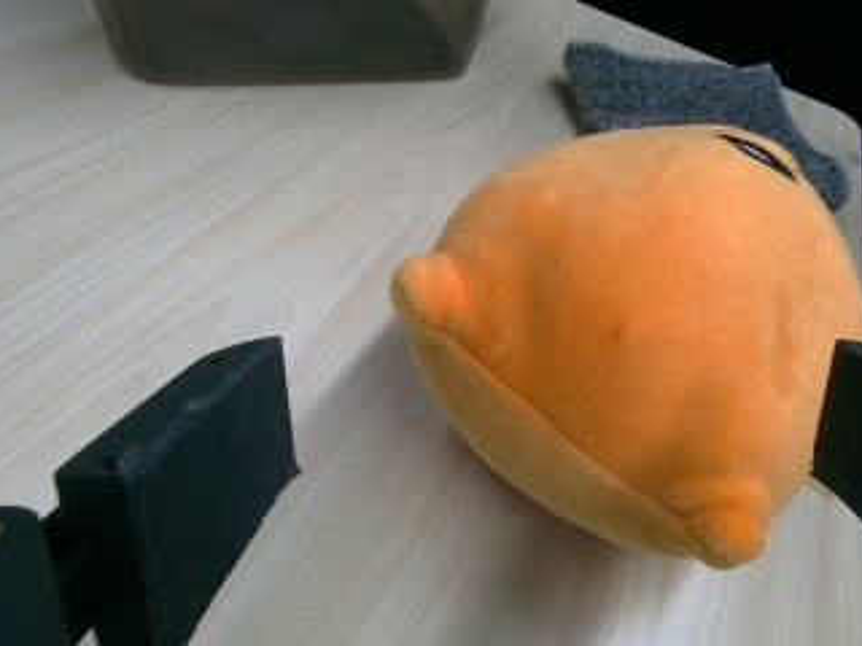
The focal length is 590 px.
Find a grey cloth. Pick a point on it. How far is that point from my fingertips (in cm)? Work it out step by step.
Where the fingertips would meet: at (550, 362), depth ≈ 11.4 cm
Grey cloth: at (682, 87), depth ≈ 37.8 cm
Ahead = object depth - fingertip depth = 37.8 - 11.4 = 26.4 cm
Right of the fingertips ≈ 10.8 cm
Down from the fingertips ≈ -16.1 cm
Straight-line distance = √(ahead² + right² + down²) = √(26.4² + 10.8² + (-16.1)²) = 32.8 cm
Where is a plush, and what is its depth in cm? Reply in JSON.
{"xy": [631, 324], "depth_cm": 13.1}
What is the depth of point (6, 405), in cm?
18.0
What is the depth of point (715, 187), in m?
0.146
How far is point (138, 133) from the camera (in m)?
0.271
